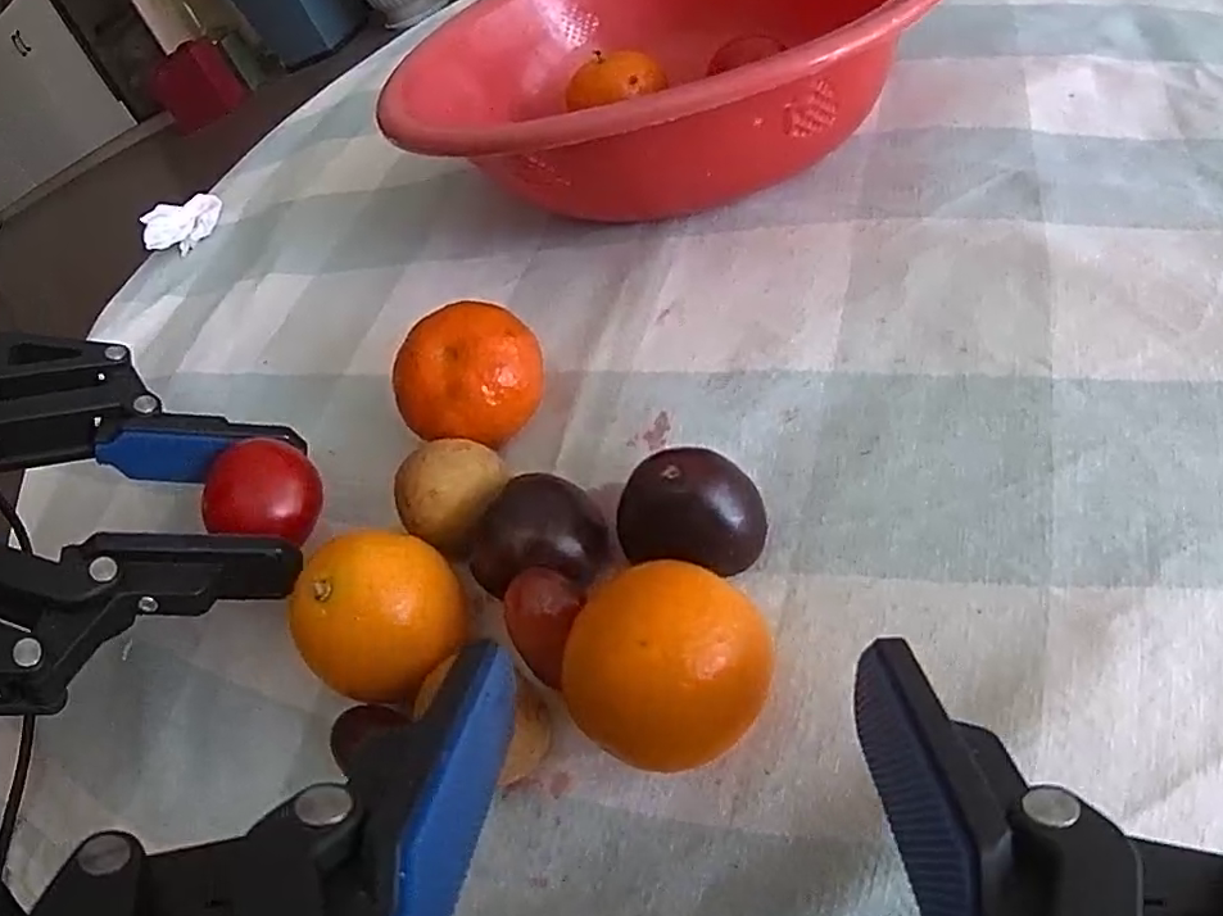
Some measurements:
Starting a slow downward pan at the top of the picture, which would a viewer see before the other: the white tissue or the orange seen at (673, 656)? the white tissue
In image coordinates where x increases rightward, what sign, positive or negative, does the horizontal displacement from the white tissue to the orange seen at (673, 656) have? positive
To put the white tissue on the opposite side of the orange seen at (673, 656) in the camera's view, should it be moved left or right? right
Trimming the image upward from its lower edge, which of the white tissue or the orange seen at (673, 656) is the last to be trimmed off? the white tissue
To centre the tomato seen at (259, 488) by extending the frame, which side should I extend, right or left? left
